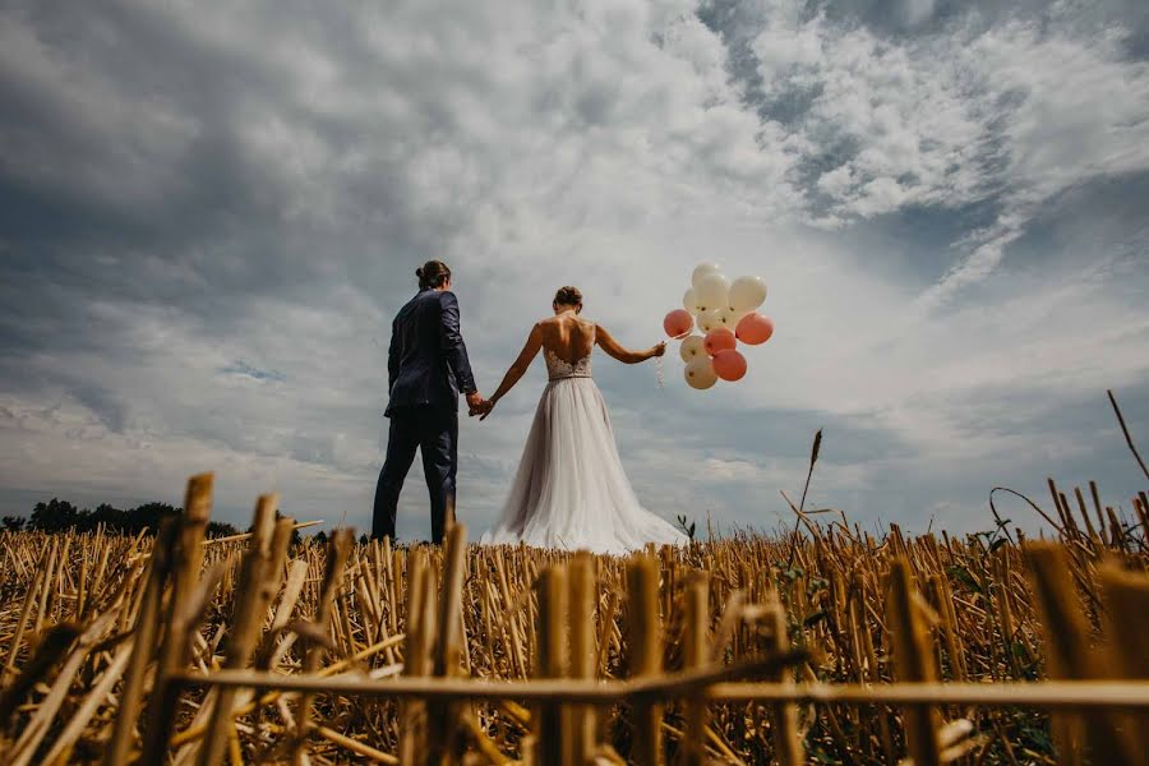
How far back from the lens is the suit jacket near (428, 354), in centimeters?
It's about 419.4 cm away.
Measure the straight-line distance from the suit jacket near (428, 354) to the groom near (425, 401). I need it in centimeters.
Around 29.7 cm.
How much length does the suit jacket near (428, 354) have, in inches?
It's about 26.7 in long.
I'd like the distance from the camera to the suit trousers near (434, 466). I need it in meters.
Depth: 4.077 m.
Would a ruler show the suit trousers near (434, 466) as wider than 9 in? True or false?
true
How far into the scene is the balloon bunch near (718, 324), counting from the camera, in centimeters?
Roughly 470.6 cm from the viewpoint.
